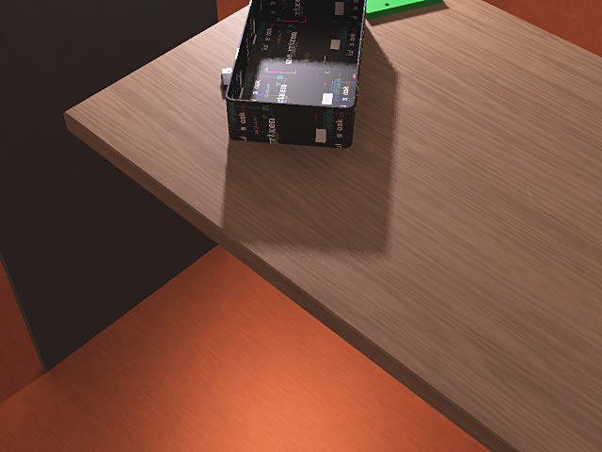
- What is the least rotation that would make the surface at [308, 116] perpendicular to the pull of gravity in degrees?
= 90
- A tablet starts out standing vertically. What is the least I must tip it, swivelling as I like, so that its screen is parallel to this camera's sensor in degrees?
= 48
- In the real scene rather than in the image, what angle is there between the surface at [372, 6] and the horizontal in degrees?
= 0
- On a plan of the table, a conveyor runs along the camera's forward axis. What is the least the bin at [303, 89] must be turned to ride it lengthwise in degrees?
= 7
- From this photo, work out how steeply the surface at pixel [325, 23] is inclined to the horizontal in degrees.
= 0
